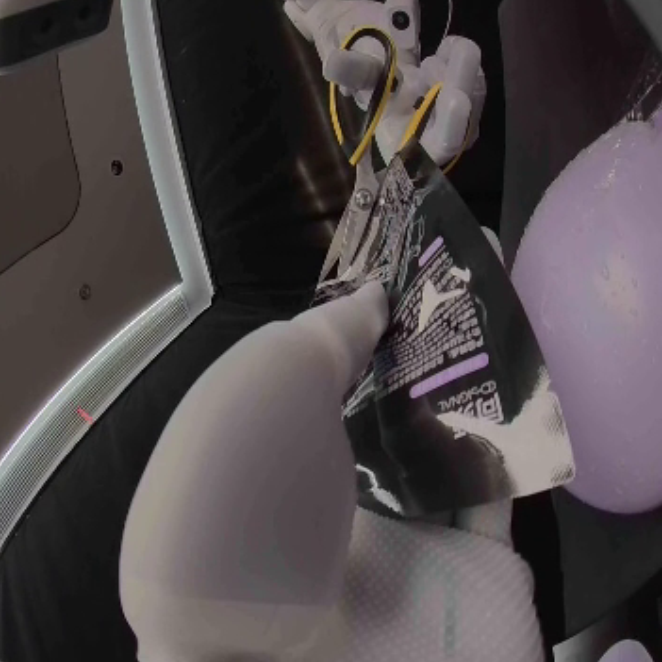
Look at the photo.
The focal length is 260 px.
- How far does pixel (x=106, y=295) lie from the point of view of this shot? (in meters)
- 1.021 m
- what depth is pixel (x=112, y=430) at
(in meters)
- 0.915 m
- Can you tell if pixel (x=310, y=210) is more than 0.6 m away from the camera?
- yes
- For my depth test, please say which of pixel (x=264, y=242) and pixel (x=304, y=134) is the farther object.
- pixel (x=264, y=242)
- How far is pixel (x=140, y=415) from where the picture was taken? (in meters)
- 0.973 m
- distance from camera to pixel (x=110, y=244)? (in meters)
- 1.006 m
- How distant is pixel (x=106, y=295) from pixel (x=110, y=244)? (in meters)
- 0.216 m
